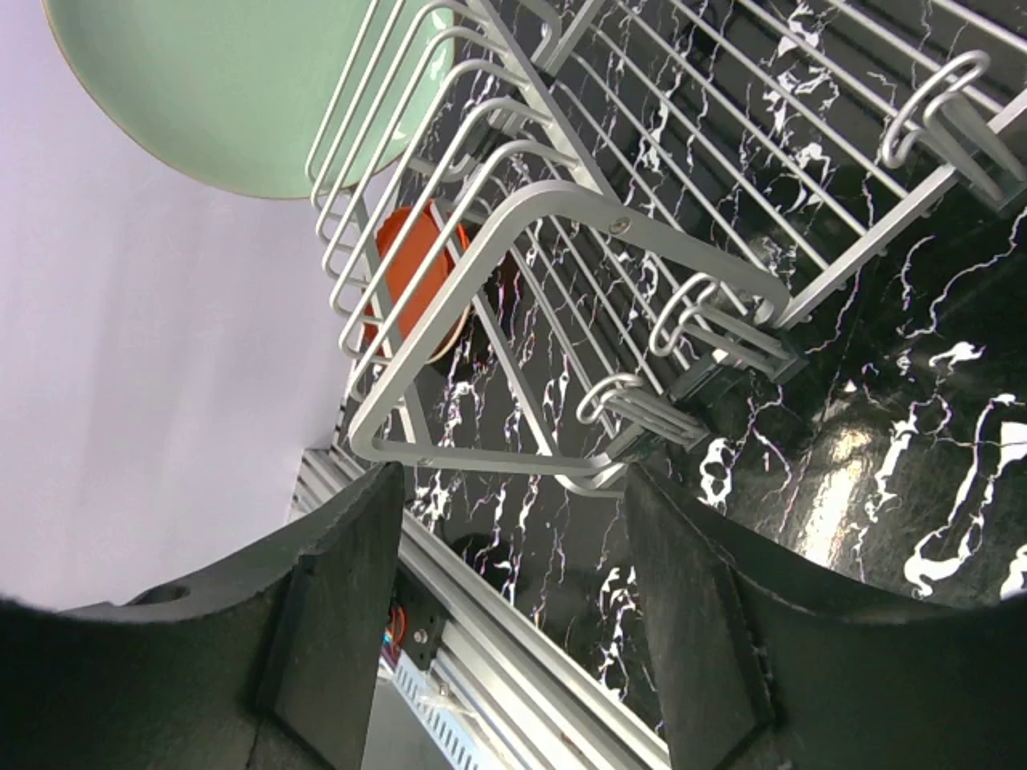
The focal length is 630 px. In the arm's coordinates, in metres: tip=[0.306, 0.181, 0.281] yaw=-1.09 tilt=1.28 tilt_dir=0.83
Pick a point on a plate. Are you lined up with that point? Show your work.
Plate: at (219, 87)
Where the gripper would land if it went straight down: (907, 511)
Offset right in the image ≈ -0.214 m
Offset up in the image ≈ 0.232 m
Image right, in the arm's axes = (cos(yaw), sin(yaw)) = (cos(-1.09), sin(-1.09)) = (0.462, -0.887)
Image up, in the arm's axes = (-sin(yaw), cos(yaw)) = (0.887, 0.462)
Move = offset right × image right + offset up × image up = -0.214 × (0.462, -0.887) + 0.232 × (0.887, 0.462) = (0.107, 0.297) m
New position = tip + move = (0.306, 0.181) + (0.107, 0.297) = (0.413, 0.478) m
Length of the move = √(0.107² + 0.297²) = 0.316 m
Lined up (within 0.02 m)? 0.316 ≥ 0.02, so no
